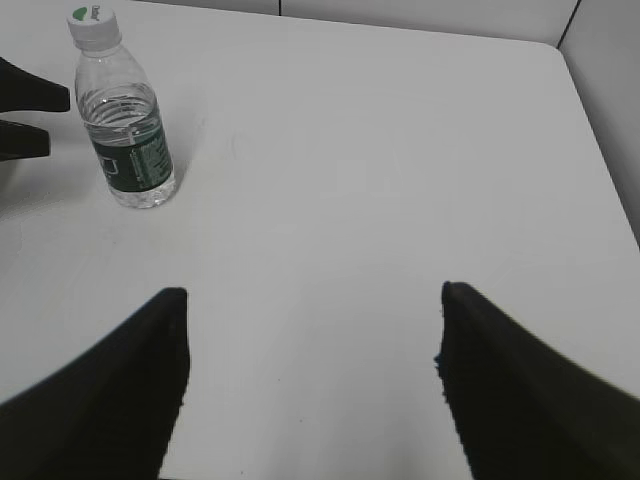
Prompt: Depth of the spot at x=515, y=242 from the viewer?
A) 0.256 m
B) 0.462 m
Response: B) 0.462 m

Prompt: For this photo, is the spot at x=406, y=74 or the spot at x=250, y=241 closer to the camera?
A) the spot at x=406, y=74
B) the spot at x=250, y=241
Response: B) the spot at x=250, y=241

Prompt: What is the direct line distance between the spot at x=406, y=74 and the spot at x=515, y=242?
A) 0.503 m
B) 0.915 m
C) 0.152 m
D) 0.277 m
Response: D) 0.277 m

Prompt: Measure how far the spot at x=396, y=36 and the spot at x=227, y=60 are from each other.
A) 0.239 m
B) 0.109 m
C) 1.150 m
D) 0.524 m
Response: A) 0.239 m

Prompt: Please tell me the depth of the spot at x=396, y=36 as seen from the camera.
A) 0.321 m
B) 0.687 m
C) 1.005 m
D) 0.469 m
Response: B) 0.687 m

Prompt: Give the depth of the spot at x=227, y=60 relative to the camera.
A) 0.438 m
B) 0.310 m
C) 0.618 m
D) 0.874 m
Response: C) 0.618 m

